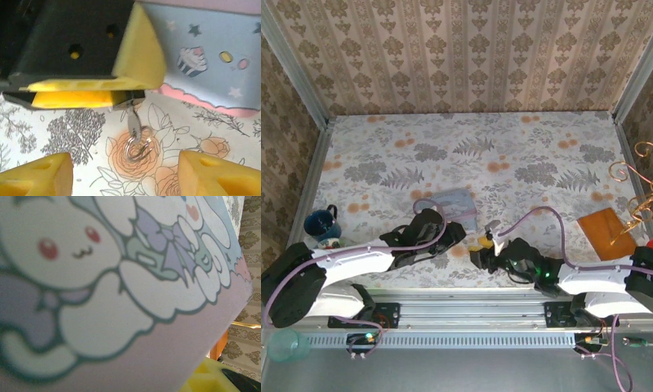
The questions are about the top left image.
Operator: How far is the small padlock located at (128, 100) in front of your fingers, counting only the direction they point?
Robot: The along-axis distance from the fingertips to the small padlock located at (128, 100) works out to 38 millimetres.
